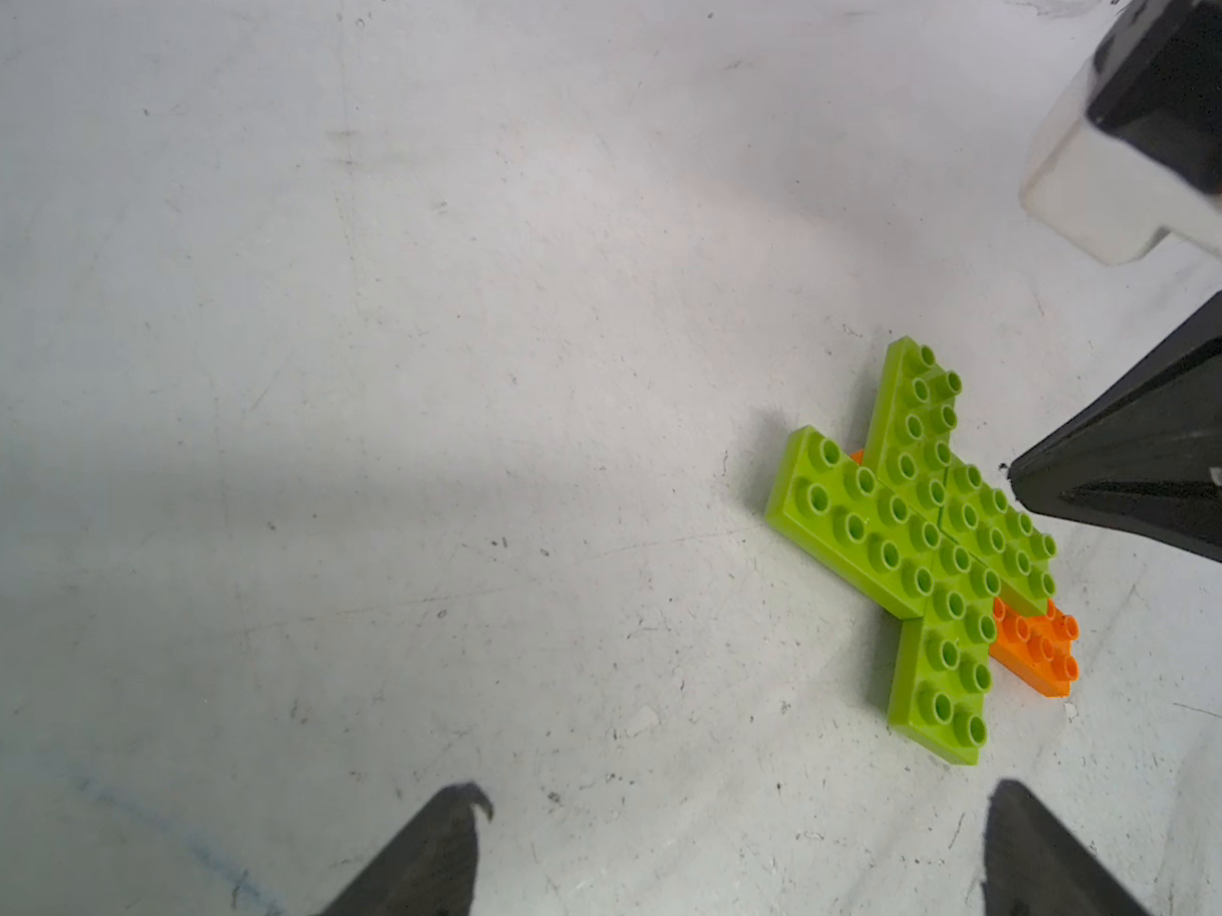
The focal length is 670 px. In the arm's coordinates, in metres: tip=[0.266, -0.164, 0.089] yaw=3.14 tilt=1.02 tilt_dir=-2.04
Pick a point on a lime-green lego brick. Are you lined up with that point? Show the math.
Lime-green lego brick: pixel (941, 682)
Going straight down, the gripper lands at: (504, 779)
Offset right in the picture ≈ 0.132 m
Offset up in the picture ≈ 0.022 m
Picture right, in the arm's axes = (cos(yaw), sin(yaw)) = (cos(3.14), sin(3.14)) = (-1.000, 0.002)
Picture up, in the arm's axes = (-sin(yaw), cos(yaw)) = (-0.002, -1.000)
Move = offset right · picture right + offset up · picture up = 0.132 · (-1.000, 0.002) + 0.022 · (-0.002, -1.000) = (-0.132, -0.022) m
Goal = tip + move = (0.266, -0.164) + (-0.132, -0.022) = (0.134, -0.186) m
Length of the move = √((-0.132)² + (-0.022)²) = 0.134 m
Lined up (within 0.02 m)? 0.134 ≥ 0.02, so no
